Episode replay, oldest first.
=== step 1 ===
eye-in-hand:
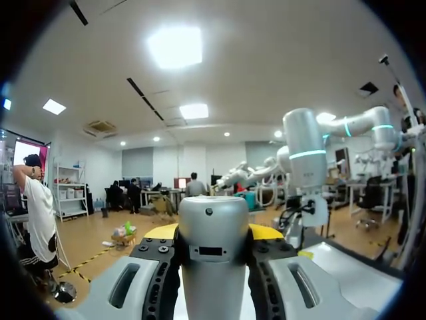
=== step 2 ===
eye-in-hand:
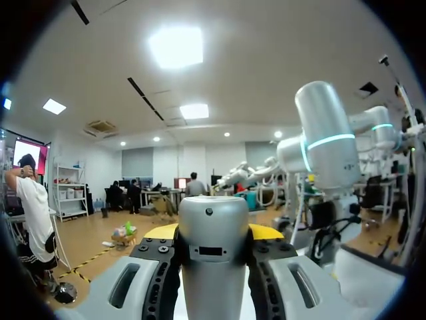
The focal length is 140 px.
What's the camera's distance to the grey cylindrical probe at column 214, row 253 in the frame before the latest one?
Its depth is about 7 centimetres.

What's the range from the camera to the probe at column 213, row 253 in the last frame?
7 centimetres from the camera.

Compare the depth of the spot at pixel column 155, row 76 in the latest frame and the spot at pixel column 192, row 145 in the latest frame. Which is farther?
The spot at pixel column 192, row 145 in the latest frame is further away.

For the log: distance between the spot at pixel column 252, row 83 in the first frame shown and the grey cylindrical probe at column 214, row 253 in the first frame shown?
The distance is about 258 centimetres.

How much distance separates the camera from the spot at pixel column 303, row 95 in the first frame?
222 centimetres, roughly.

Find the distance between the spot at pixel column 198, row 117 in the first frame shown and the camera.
It's 332 centimetres away.

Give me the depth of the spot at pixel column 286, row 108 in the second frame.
The camera is 287 centimetres from the spot at pixel column 286, row 108 in the second frame.

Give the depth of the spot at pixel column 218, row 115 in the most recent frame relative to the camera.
The spot at pixel column 218, row 115 in the most recent frame sits about 334 centimetres away.

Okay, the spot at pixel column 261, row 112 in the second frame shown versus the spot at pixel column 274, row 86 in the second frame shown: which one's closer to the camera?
Looks like the spot at pixel column 274, row 86 in the second frame shown.

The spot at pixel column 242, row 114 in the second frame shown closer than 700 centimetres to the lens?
Yes.

